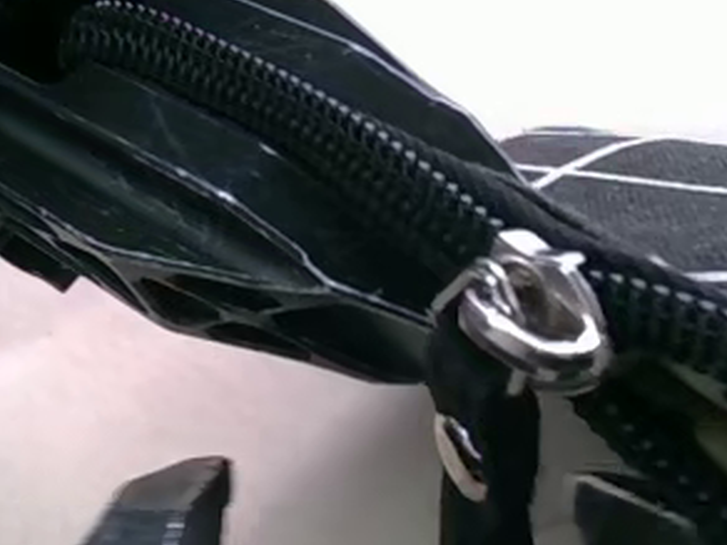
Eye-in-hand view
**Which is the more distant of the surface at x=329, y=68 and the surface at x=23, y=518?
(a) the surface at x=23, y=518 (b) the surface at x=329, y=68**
a

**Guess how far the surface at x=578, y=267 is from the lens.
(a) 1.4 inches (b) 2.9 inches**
b

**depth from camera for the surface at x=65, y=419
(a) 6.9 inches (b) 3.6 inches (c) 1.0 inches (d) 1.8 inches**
a

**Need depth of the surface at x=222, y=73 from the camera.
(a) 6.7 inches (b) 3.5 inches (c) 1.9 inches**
b

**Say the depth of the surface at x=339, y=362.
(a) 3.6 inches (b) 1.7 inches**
a

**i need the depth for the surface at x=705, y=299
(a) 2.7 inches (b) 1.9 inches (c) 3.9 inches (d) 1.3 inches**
a

